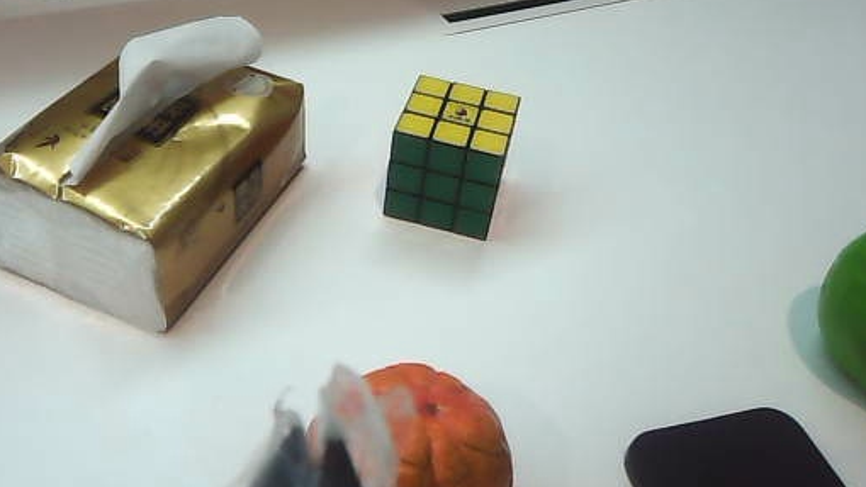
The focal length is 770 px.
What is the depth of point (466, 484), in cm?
23.3
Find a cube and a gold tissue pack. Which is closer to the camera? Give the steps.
Cube: at (452, 129), depth ≈ 38.4 cm
Gold tissue pack: at (131, 240), depth ≈ 31.3 cm
Depths: 31.3 < 38.4
Closer to the camera: gold tissue pack
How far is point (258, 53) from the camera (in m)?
0.401
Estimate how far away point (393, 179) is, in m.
0.399
